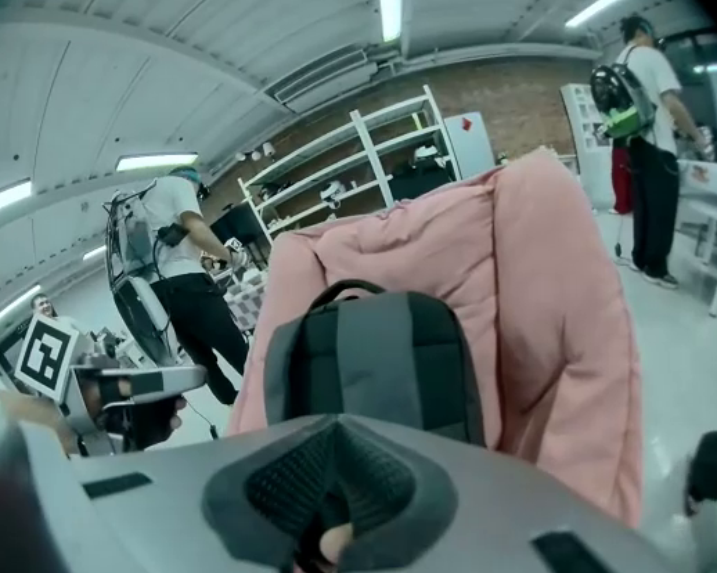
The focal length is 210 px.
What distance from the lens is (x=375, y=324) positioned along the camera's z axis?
8.02 inches

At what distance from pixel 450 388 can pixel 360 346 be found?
9.5 cm

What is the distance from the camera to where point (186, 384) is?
139 millimetres

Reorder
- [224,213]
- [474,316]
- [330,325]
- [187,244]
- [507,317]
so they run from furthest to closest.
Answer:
[224,213], [187,244], [474,316], [507,317], [330,325]

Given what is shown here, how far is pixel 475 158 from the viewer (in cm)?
239.0

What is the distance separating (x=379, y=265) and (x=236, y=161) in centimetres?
429.9

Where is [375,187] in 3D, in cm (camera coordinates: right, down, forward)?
(27.4, -149.9, 307.4)

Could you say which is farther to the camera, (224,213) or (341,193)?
(224,213)

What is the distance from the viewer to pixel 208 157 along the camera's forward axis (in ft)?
9.70

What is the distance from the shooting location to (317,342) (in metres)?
0.24

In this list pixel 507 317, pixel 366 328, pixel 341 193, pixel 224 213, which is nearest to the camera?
pixel 366 328

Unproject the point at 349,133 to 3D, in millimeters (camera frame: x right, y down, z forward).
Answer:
(-91, -2185, 2692)

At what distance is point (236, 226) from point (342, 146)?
2.33 m

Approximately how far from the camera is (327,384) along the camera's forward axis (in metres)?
0.21

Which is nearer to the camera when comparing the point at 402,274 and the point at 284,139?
the point at 402,274

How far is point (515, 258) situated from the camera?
274 millimetres

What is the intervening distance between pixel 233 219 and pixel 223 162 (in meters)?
1.16

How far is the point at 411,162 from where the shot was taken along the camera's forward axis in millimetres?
2448

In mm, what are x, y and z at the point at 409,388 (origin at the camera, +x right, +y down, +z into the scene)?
(44, 85, 163)

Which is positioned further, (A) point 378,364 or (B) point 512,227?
(B) point 512,227

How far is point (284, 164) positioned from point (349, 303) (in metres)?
3.31

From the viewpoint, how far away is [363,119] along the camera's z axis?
2.39 metres

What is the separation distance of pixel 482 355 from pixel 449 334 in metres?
0.16
